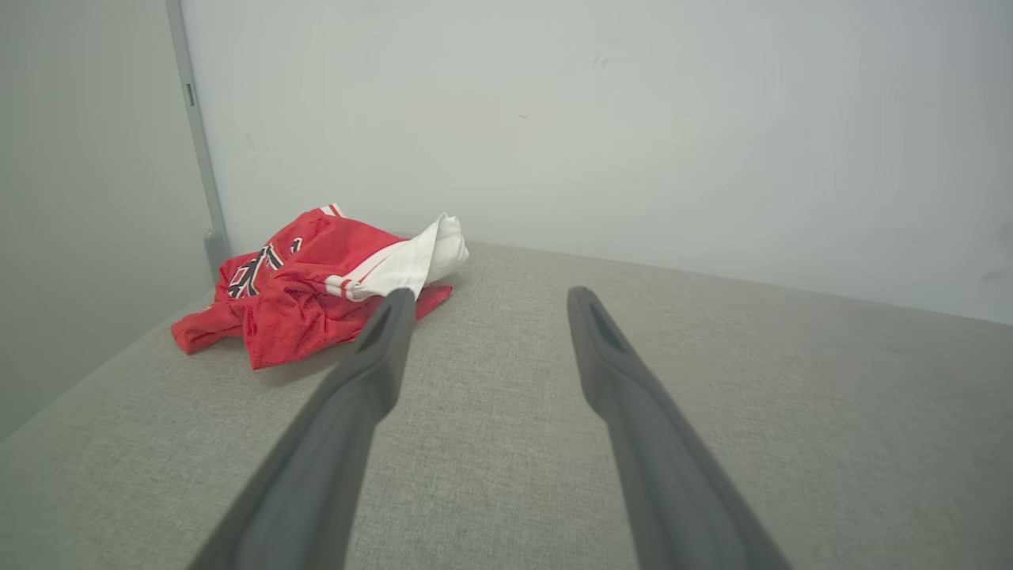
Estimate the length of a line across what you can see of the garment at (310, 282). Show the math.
Real size: about 25.3 cm
Endpoints: (172, 330), (460, 232)
Size in the image = sqrt((460 - 172)^2 + (330 - 232)^2) = 304 px
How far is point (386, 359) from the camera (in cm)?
8.0
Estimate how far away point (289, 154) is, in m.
0.711
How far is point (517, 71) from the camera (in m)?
0.603
